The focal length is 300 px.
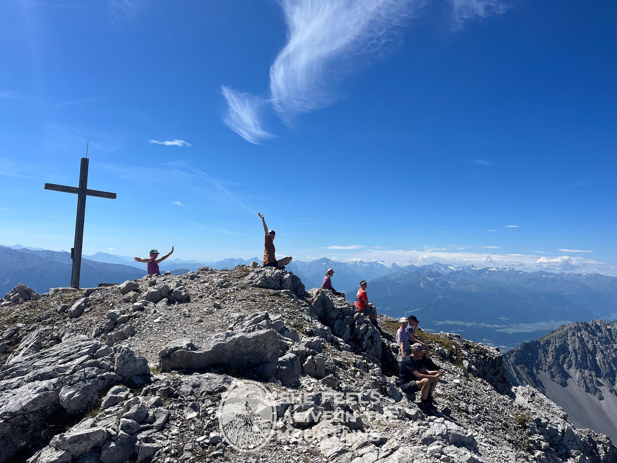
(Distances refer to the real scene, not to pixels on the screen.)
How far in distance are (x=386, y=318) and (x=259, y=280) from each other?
53.6 ft

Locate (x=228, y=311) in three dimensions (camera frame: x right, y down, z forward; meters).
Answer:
(-4.42, 4.39, 16.31)

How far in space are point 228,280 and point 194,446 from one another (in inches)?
546

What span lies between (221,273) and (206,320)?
7569 mm

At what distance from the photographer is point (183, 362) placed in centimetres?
1083

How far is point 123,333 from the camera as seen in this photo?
14.4 meters

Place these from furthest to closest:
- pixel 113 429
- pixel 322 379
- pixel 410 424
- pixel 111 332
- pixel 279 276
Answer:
pixel 279 276, pixel 111 332, pixel 322 379, pixel 410 424, pixel 113 429

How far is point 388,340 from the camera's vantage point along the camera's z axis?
21391mm

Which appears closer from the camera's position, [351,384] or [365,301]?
[351,384]

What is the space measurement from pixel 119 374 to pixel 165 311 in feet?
24.0

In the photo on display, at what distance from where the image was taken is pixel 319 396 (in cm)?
977

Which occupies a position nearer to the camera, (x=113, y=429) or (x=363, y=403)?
(x=113, y=429)

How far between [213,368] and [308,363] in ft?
11.9

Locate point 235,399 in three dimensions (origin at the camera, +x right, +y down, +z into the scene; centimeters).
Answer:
(-223, 512, 902)

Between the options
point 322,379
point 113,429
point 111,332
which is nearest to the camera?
point 113,429

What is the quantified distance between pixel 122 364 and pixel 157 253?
557 inches

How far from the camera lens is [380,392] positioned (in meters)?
12.2

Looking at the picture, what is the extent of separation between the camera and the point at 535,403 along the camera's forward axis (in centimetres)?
2027

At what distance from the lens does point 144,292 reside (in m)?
18.5

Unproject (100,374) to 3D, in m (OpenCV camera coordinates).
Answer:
(-6.47, 4.44, 9.21)

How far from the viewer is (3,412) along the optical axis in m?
7.91

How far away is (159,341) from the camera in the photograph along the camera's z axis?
13750 millimetres

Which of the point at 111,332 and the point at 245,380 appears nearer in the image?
the point at 245,380
